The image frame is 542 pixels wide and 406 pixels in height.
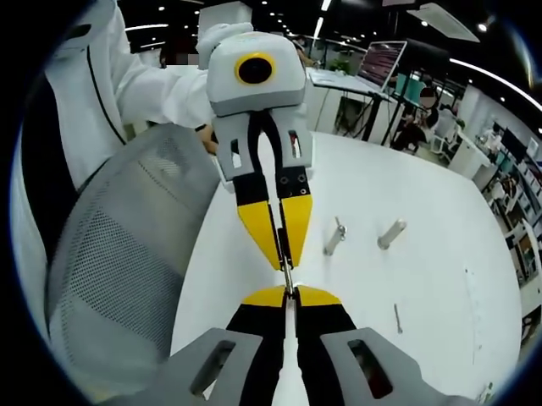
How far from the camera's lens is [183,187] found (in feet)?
0.969

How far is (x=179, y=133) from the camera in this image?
0.873 feet

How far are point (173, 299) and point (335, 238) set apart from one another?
10.66 inches

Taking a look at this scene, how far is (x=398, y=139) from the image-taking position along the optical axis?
1746 mm

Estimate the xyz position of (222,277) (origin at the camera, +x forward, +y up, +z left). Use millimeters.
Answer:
(230, -99, 83)

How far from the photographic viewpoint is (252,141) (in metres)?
0.138

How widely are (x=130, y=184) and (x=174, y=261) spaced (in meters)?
0.146

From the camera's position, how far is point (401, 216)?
33.4 centimetres

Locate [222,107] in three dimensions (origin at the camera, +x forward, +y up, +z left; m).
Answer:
(0.120, 0.078, 0.046)

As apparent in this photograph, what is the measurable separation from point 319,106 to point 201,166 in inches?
73.49

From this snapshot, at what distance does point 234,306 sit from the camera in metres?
0.205

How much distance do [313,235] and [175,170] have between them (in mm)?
265

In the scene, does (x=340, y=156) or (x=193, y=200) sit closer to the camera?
(x=193, y=200)

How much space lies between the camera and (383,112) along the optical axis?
1511mm

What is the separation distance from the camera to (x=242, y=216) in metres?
0.114

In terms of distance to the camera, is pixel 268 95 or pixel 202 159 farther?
pixel 202 159

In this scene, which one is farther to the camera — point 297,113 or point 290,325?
point 290,325

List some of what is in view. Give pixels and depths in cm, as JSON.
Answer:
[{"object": "loose cotter pin", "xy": [397, 319], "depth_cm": 19.3}]
